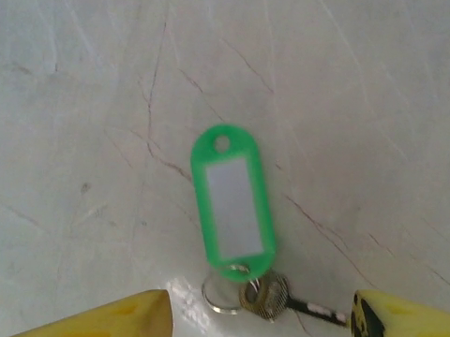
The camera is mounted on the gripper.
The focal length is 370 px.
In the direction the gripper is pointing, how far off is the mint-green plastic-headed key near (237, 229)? 2.4 centimeters
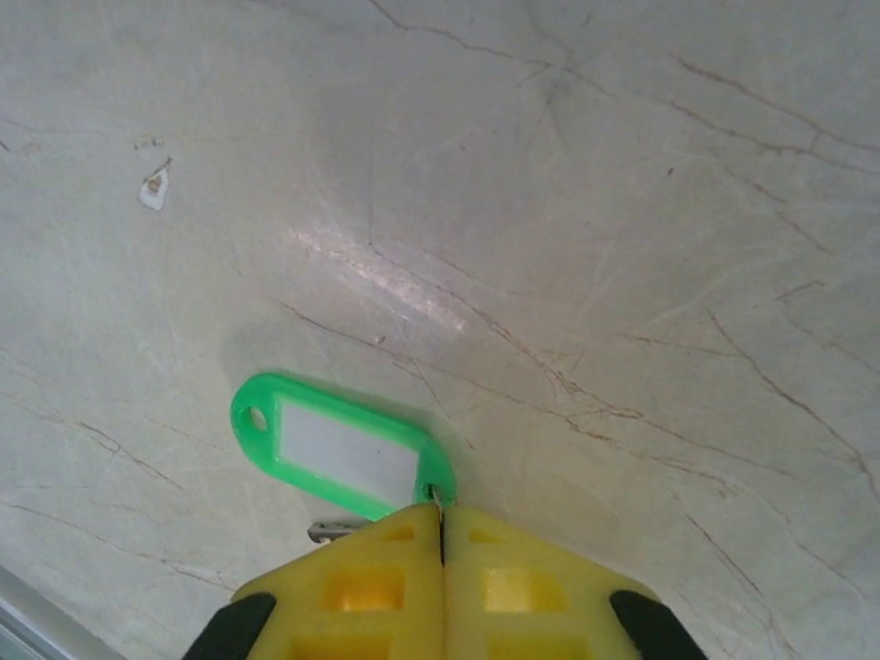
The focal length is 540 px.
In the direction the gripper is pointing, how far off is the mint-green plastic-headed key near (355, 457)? 1.2 centimeters
